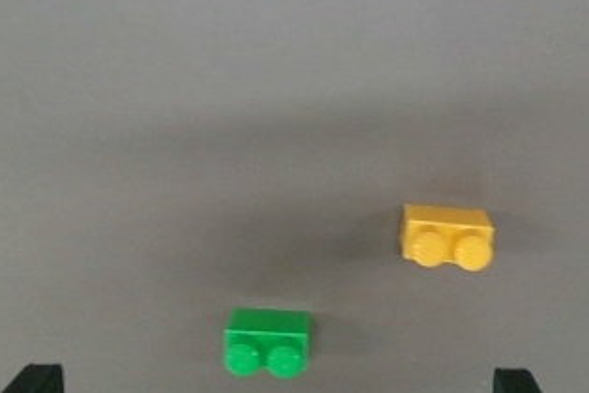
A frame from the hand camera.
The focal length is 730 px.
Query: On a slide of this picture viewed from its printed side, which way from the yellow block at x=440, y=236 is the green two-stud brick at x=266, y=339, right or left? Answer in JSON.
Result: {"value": "left"}
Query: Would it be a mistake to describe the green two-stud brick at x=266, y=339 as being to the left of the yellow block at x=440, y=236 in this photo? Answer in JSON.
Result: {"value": "no"}
